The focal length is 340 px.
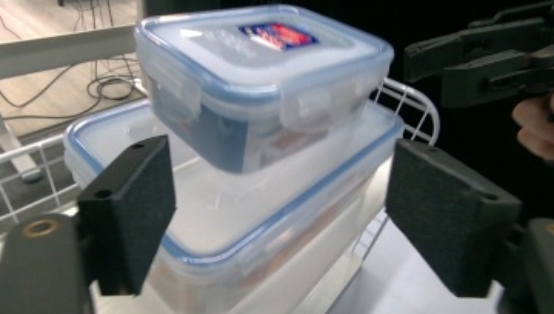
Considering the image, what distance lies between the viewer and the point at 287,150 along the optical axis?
171 mm

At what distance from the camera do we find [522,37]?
23.6cm

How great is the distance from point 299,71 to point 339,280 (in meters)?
0.342

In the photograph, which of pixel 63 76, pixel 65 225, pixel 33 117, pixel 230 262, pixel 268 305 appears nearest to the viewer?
pixel 65 225

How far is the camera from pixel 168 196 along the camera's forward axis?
97mm

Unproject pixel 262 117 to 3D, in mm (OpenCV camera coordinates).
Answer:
(-6, -16, 138)

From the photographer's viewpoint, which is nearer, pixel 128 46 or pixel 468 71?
pixel 468 71

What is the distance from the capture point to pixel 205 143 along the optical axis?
0.478 feet

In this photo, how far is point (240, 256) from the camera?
0.134 m

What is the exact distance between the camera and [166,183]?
0.097 meters

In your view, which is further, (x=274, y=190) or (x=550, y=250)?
(x=274, y=190)

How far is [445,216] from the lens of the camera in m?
0.087

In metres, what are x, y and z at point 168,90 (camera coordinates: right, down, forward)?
(-0.050, -0.031, 0.152)

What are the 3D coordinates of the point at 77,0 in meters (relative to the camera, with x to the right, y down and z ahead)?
(-1.578, -1.237, 2.580)

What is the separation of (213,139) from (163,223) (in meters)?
0.055

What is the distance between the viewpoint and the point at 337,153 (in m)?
0.201

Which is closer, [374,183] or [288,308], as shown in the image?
[288,308]

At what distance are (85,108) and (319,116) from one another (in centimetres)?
185.4

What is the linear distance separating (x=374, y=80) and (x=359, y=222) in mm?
110

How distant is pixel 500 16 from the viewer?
256 millimetres

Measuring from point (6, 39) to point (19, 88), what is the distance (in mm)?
543

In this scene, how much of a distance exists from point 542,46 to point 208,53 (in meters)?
0.227

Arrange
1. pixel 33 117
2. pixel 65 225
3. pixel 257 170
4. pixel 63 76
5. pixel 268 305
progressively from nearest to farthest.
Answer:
1. pixel 65 225
2. pixel 257 170
3. pixel 268 305
4. pixel 33 117
5. pixel 63 76
